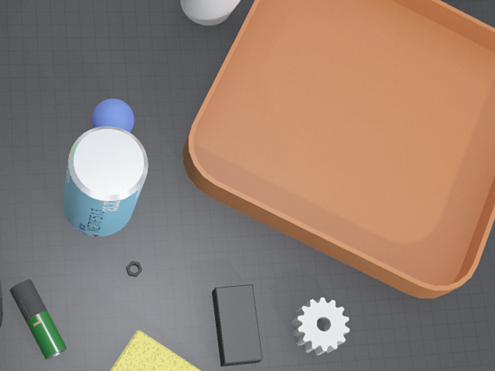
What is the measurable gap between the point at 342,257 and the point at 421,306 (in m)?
0.093

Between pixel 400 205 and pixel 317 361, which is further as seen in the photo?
pixel 400 205

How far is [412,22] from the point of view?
1.106 meters

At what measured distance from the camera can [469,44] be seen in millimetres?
1113

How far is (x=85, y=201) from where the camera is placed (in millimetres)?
873

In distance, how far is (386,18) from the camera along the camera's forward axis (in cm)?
110.1

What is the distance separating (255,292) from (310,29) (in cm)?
28.5

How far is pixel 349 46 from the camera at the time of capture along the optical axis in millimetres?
1081

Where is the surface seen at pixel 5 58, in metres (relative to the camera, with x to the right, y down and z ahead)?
(-0.233, -0.122, 1.002)

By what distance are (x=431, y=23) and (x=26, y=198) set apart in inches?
18.27

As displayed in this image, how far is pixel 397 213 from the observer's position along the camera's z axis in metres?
1.035

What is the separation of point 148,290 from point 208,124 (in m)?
0.176

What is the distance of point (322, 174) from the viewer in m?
1.031

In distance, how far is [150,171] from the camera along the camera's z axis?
0.998 metres

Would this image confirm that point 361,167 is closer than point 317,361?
No

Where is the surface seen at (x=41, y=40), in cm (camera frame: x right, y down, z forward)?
(-20.1, -14.1, 101.5)

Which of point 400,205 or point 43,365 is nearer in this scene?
point 43,365
